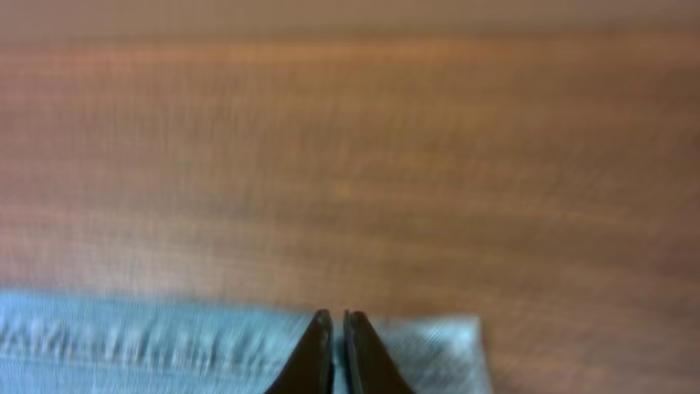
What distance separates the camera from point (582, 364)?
104 millimetres

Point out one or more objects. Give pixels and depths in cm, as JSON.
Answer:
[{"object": "denim hem", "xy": [141, 347], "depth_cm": 11.7}]

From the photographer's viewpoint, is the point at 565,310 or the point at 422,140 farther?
the point at 422,140

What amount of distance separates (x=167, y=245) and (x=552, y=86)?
16.8cm

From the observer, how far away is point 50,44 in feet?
0.608

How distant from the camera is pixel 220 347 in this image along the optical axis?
115mm

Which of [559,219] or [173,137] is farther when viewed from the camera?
[173,137]

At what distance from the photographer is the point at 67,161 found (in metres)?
0.157

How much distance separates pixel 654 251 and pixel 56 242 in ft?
0.708

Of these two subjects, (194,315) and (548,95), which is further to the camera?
(548,95)

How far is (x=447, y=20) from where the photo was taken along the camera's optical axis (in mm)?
165

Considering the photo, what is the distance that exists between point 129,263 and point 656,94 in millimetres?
216

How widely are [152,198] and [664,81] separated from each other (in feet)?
0.704

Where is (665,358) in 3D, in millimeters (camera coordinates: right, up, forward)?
(91, -46, 103)

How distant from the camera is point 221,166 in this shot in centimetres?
14.8

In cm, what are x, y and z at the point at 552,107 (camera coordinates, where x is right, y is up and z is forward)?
(8.3, 3.7, 14.6)

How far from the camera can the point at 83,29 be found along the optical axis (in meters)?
0.176

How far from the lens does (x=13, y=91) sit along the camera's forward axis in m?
0.181
